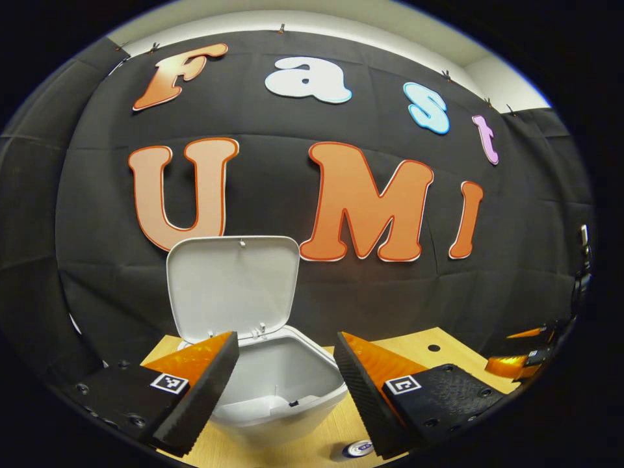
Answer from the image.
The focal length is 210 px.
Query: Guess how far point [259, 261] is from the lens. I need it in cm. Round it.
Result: 30
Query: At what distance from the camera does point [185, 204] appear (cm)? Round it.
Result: 42
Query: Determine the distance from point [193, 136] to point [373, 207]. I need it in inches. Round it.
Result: 19
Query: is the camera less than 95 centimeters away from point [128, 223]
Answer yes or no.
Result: Yes.
